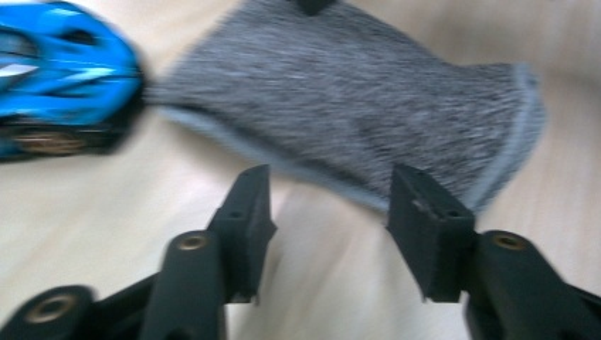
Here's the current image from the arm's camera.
How far does the surface at column 468, row 38 sit from the cloth near column 355, row 106, in m? Format: JSON
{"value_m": 0.109}
Report the point-to-point distance between the car near column 63, row 78 and the surface at column 454, row 320. [m] Format: JSON
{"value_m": 0.186}
Which is nearest the camera out of the car near column 63, row 78 and the surface at column 442, row 122? Format: JSON
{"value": "car near column 63, row 78"}
Quick one: how much further out is the surface at column 468, row 38 than the surface at column 454, row 320, in m? Format: JSON
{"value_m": 0.074}
The surface at column 520, row 114 to the surface at column 216, row 87, how far, in m? Format: JSON
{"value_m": 0.152}
